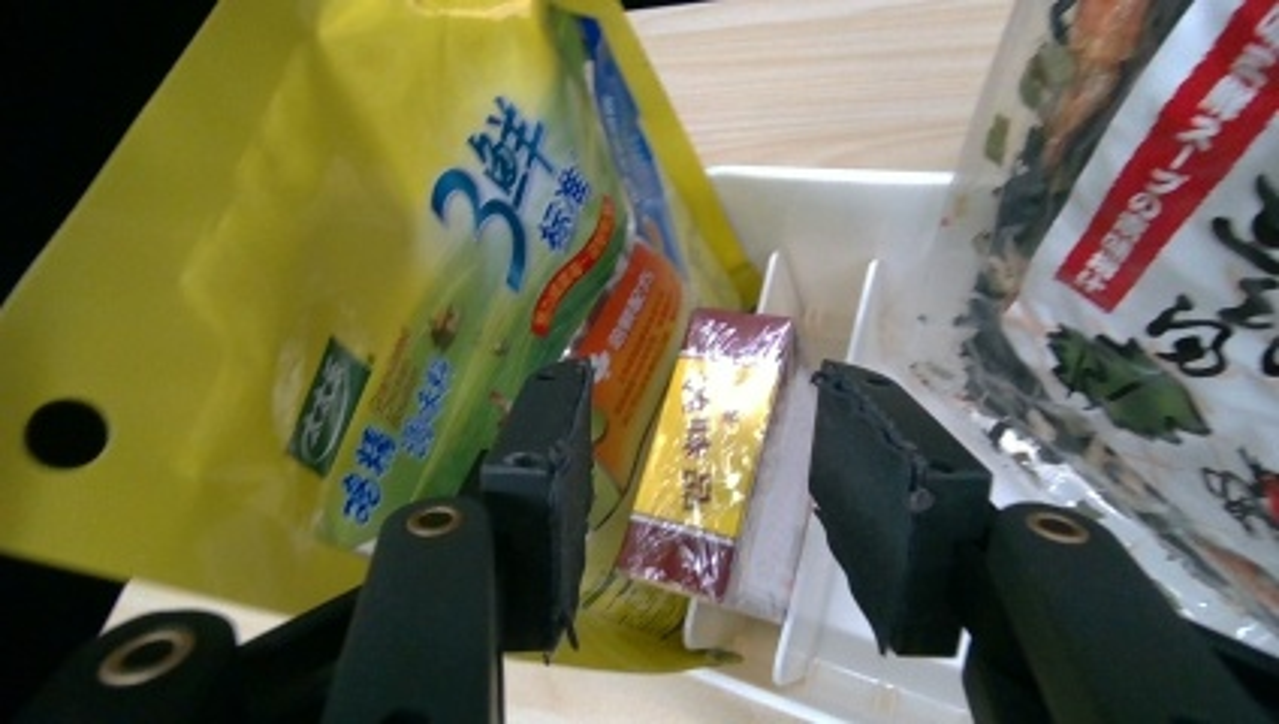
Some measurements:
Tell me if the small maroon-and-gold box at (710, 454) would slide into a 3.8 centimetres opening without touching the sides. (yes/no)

Yes.

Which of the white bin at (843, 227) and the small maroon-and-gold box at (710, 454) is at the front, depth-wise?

The small maroon-and-gold box is closer to the camera.

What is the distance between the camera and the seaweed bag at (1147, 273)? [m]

Depth: 0.122 metres.

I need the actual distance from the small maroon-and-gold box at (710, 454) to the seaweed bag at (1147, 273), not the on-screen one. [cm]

8.9 centimetres

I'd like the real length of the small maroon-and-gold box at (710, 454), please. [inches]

It's about 2.2 inches long.

